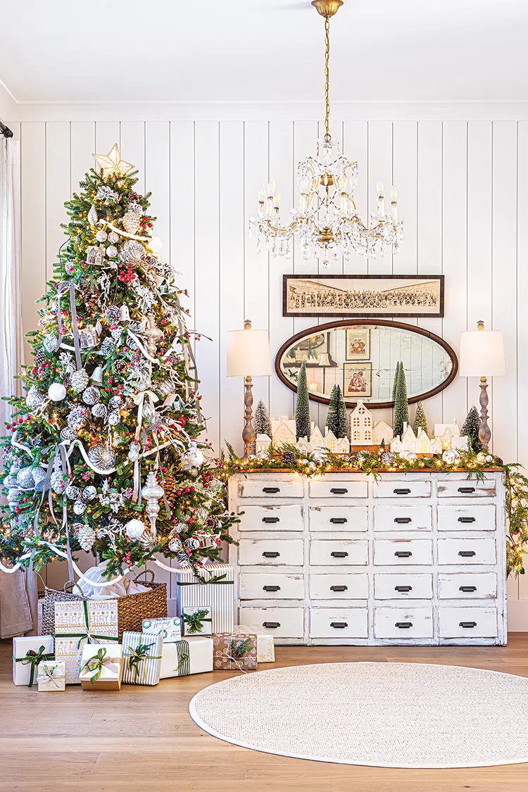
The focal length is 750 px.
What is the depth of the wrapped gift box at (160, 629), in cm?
352.9
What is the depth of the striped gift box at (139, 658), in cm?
340.6
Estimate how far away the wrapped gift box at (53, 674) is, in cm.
333.2
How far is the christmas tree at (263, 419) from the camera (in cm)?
434.0
